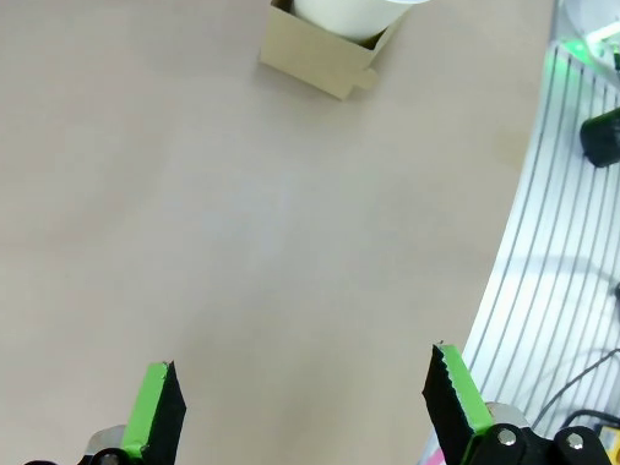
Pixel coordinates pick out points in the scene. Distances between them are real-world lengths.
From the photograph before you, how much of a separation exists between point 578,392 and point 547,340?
0.116 metres

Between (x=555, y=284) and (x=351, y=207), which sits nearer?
(x=351, y=207)

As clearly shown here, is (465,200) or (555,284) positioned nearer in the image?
(465,200)

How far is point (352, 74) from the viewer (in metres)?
0.329

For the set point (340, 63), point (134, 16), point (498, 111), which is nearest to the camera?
point (340, 63)

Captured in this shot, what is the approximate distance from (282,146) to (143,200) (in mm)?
125

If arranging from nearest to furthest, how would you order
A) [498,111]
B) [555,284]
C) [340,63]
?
1. [340,63]
2. [498,111]
3. [555,284]

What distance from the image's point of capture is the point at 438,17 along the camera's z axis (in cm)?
41.7

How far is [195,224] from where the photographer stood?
356mm

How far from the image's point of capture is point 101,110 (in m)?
0.350

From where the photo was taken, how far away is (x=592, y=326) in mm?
581

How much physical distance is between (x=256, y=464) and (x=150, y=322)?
0.154 metres

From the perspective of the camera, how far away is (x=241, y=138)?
0.369 meters

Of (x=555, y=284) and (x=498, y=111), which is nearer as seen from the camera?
(x=498, y=111)

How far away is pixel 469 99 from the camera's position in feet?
1.356

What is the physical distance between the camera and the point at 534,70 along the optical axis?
435 mm

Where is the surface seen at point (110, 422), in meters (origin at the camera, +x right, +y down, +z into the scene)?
(-0.168, 0.161, 0.327)

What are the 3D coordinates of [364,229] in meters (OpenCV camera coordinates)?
(0.047, -0.003, 0.381)

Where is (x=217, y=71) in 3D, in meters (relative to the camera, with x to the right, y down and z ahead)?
(-0.080, -0.144, 0.371)

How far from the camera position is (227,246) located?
1.178ft

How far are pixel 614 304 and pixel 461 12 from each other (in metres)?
0.506

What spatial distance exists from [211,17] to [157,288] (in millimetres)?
251

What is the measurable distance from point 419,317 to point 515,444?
0.992 ft
